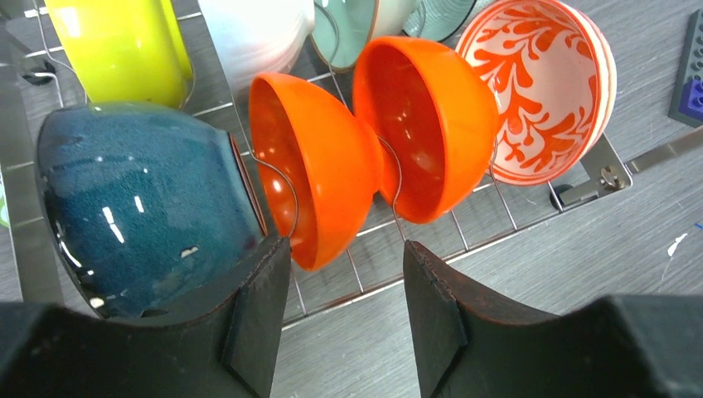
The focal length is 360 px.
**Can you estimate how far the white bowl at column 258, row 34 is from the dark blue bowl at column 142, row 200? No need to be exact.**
11 cm

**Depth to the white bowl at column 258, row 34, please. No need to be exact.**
19 cm

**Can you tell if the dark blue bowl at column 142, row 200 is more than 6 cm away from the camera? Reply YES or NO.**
YES

